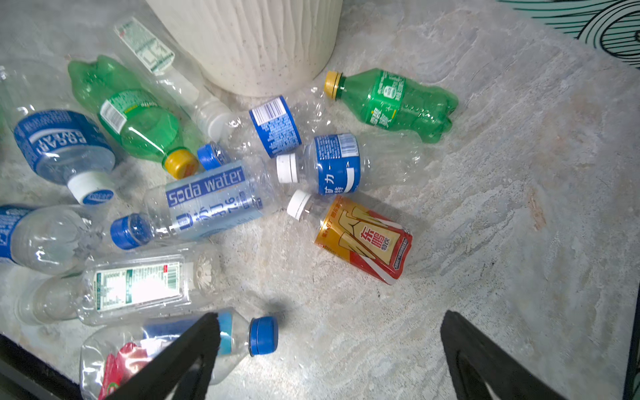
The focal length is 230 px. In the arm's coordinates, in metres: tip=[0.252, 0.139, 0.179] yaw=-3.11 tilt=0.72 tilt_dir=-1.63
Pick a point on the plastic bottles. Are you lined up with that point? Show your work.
Plastic bottles: at (207, 200)
Where the gripper would land if lowered straight down: (315, 282)
Error right in the picture ~ -0.106 m
Error up in the picture ~ 0.076 m
Picture right, in the arm's axes = (cos(yaw), sin(yaw)) = (cos(-3.11), sin(-3.11)) = (-1.000, -0.032)
Picture up, in the arm's axes = (-sin(yaw), cos(yaw)) = (0.032, -1.000)
Move = error right * picture right + error up * picture up = -0.106 * (-1.000, -0.032) + 0.076 * (0.032, -1.000) = (0.108, -0.073) m
Target = tip + move = (0.252, 0.139) + (0.108, -0.073) = (0.360, 0.066) m
Distance to move = sqrt(0.108**2 + (-0.073)**2) = 0.130 m
Lined up (within 0.02 m)? 0.130 >= 0.02, so no
